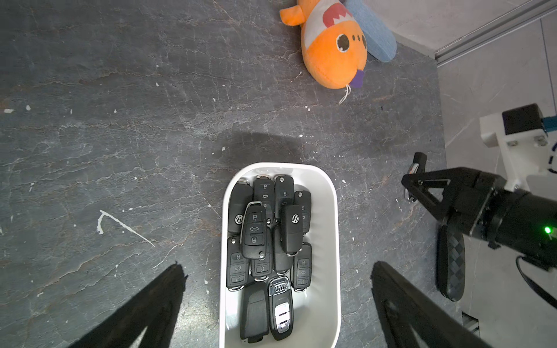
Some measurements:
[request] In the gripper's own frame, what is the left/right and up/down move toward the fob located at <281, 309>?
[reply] right 0.5 centimetres; down 21.5 centimetres
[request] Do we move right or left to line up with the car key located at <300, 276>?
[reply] right
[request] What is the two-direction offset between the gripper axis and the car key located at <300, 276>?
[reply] right 3.5 centimetres; down 19.0 centimetres
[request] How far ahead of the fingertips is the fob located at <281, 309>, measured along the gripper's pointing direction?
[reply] approx. 10.3 centimetres
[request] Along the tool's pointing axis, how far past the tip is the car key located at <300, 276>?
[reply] approx. 13.5 centimetres
